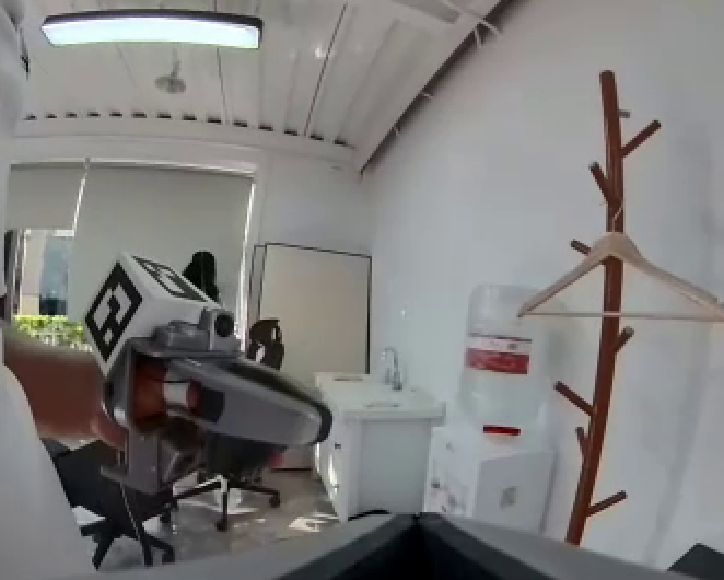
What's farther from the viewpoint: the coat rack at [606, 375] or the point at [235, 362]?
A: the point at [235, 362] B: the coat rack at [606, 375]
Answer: B
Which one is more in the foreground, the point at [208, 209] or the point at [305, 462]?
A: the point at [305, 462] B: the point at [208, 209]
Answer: A
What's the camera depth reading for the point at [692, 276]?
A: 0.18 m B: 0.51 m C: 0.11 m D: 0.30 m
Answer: B
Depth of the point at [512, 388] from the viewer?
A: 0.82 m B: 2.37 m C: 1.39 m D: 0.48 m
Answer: A
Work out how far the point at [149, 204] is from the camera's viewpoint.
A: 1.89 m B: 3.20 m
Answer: B
